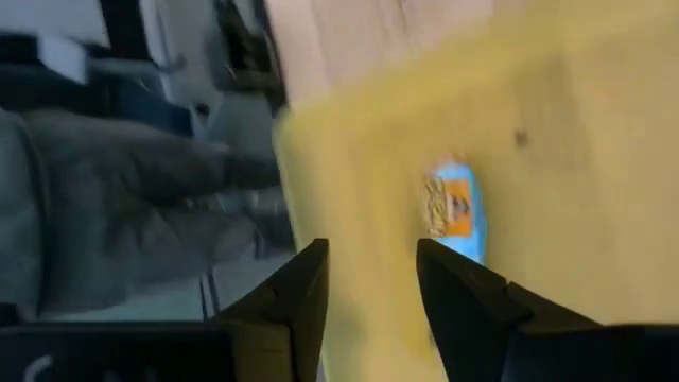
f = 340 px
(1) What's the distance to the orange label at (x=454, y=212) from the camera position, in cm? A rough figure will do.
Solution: ~18 cm
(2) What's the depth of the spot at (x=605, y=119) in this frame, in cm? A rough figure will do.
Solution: ~15 cm
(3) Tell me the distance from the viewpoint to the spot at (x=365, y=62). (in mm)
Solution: ~230 mm
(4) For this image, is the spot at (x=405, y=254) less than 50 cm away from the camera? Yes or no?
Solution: Yes
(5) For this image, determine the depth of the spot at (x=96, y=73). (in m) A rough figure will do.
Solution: ~1.14 m
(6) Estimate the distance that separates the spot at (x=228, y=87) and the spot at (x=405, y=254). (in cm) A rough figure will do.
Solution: ~17 cm
